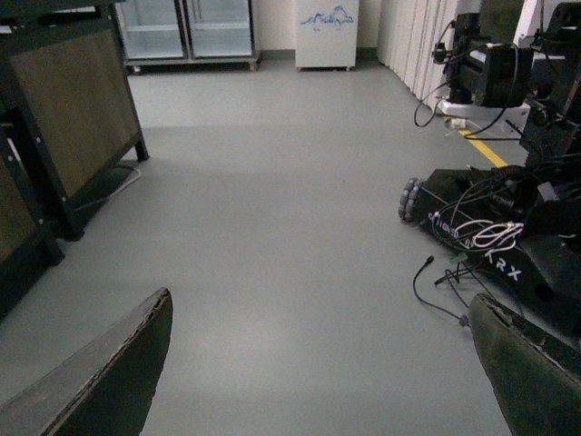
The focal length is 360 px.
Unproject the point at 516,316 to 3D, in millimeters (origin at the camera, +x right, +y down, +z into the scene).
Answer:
(54, 22, 85)

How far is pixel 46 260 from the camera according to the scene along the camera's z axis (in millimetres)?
1057

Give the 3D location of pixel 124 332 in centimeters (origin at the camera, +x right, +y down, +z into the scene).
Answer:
(-3.6, 2.4, 7.8)

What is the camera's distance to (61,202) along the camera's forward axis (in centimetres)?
111.3

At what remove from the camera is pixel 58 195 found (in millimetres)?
1104

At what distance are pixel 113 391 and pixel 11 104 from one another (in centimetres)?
118.8

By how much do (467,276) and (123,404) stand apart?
41.88 inches

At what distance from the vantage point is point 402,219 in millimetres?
1232

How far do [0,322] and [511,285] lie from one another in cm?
125.9

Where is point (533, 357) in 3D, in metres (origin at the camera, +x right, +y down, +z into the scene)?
(0.052, 0.029, 0.076)

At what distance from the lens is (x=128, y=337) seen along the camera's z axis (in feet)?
0.253

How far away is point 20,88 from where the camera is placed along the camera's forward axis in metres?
0.978

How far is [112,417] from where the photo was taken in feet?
0.237

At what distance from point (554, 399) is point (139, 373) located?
0.087 m

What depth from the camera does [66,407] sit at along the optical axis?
60 millimetres

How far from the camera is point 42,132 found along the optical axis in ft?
3.451
